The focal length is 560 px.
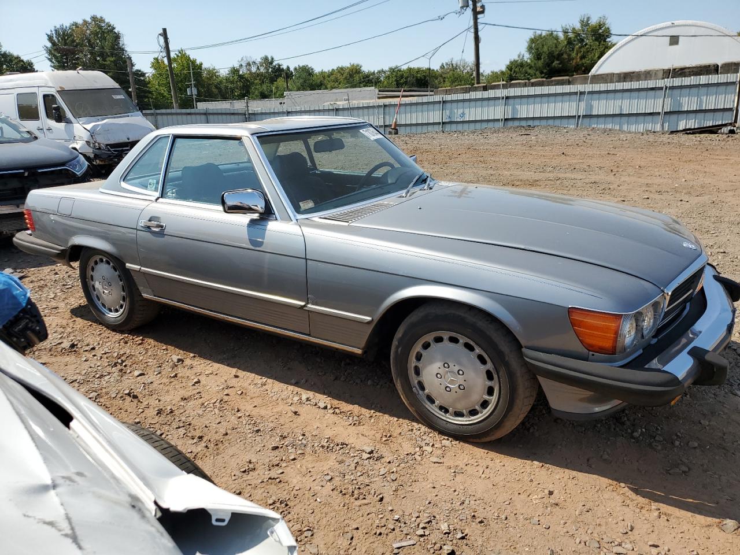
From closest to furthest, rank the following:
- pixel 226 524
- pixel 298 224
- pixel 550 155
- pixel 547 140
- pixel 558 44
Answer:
pixel 226 524, pixel 298 224, pixel 550 155, pixel 547 140, pixel 558 44

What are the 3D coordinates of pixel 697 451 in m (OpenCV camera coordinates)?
(1.74, 0.93, 3.00)

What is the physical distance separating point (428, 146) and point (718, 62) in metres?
28.4

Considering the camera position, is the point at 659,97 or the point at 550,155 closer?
the point at 550,155

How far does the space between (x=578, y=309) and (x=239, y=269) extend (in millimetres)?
2119

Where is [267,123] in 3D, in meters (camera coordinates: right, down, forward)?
(-0.78, -1.18, 4.30)

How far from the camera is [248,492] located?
2881 millimetres

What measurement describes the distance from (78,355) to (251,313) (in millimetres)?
1725

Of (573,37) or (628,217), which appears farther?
(573,37)

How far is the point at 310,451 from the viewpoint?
3174 mm

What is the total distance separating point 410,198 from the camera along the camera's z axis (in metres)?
3.91

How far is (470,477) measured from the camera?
291 cm

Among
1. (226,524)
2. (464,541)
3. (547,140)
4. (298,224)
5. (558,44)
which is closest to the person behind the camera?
(226,524)

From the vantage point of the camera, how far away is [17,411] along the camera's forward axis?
1.73 m

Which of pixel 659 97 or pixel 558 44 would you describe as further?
pixel 558 44

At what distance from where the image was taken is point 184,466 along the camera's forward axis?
89.5 inches

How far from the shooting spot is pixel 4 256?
7598mm

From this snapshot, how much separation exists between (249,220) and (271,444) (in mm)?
1405

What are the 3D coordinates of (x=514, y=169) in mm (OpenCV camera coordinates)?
(3124, -2335, 12219)

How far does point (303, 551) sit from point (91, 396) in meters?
2.17

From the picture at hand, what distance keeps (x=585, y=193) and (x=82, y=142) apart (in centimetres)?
1096

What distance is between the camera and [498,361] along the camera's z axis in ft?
9.30

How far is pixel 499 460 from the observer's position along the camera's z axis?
3033 mm
